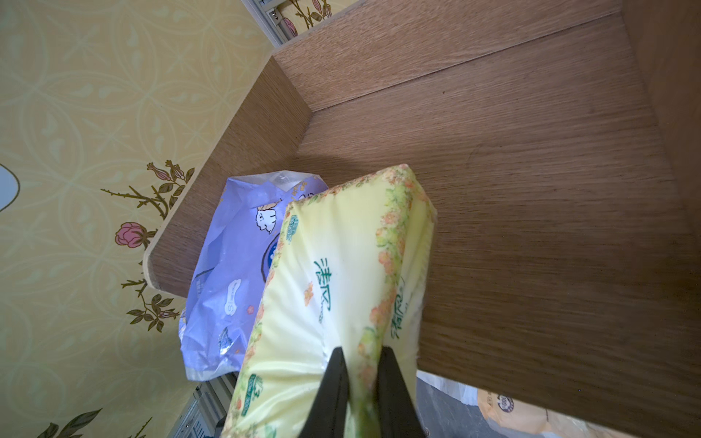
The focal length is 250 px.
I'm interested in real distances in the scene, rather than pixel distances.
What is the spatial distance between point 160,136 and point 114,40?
143 mm

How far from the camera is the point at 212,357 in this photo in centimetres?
14.6

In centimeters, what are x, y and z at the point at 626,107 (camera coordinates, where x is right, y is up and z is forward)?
(16.1, 6.3, 14.8)

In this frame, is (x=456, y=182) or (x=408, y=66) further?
(x=408, y=66)

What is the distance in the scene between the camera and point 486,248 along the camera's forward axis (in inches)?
5.81

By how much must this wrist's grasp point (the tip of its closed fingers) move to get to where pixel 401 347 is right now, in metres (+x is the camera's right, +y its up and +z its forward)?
(0.017, 0.002, 0.006)

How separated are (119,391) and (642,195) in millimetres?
822

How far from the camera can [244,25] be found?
540mm

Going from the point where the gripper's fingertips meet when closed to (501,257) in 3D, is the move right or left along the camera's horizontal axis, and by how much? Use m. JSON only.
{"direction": "right", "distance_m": 0.081}

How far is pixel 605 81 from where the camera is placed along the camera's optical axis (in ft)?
0.53

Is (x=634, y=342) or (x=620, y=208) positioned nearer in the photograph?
(x=634, y=342)

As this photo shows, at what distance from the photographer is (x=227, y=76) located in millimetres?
538

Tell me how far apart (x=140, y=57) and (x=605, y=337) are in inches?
26.03

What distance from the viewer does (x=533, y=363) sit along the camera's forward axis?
11.4cm

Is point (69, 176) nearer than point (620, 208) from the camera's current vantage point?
No

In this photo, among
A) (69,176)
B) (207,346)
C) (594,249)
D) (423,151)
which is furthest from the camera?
(69,176)

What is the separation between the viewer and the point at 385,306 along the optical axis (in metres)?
0.10

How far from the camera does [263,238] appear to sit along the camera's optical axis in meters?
0.17

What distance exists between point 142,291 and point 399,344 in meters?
0.62

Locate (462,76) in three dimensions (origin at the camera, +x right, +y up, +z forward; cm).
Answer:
(9.6, 12.4, 22.7)

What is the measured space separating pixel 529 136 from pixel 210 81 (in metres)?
0.59

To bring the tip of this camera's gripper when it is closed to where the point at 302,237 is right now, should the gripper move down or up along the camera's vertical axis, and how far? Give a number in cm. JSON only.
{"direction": "up", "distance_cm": 4.2}

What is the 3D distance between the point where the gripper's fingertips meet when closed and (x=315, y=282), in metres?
0.04

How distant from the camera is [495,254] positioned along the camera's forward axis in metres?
0.14

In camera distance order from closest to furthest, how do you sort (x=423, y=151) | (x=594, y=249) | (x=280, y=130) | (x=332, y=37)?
(x=594, y=249)
(x=423, y=151)
(x=332, y=37)
(x=280, y=130)

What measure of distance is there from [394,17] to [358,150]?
0.11 metres

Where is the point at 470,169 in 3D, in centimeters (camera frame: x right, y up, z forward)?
(8.1, 3.5, 17.9)
